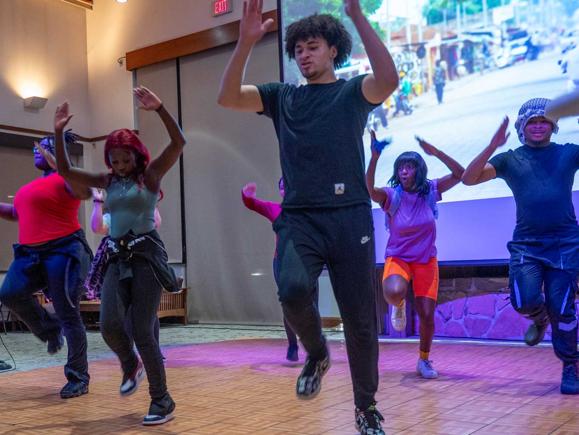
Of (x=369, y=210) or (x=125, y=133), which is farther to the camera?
(x=125, y=133)

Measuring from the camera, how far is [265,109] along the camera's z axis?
2.62 meters

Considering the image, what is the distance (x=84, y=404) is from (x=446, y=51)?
197 inches

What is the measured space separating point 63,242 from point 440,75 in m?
4.36

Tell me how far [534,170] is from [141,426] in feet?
8.82

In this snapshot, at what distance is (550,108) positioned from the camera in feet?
5.94

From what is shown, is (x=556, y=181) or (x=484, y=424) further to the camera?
(x=556, y=181)

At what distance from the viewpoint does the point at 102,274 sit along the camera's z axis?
350 cm

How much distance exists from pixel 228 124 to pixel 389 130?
3.56 meters

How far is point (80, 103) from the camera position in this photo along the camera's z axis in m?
11.4

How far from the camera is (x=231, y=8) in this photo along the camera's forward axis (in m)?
9.73

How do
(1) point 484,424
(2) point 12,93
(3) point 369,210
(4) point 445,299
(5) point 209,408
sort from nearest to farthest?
(3) point 369,210
(1) point 484,424
(5) point 209,408
(4) point 445,299
(2) point 12,93

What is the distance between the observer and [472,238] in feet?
21.3

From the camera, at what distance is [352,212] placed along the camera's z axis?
8.03 ft

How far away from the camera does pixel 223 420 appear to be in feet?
10.7

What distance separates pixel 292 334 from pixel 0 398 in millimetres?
2310

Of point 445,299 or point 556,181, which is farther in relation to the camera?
point 445,299

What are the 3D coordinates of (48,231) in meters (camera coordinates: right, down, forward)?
(-1.60, 0.09, 4.09)

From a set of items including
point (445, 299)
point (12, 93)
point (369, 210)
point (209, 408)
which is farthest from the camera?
point (12, 93)

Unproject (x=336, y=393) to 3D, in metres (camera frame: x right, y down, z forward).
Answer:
(0.30, 1.13, 3.97)

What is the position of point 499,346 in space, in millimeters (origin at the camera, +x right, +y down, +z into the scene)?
(2037, 1246, 5999)

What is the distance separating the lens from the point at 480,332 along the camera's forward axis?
646 cm

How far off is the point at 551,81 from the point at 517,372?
292 centimetres
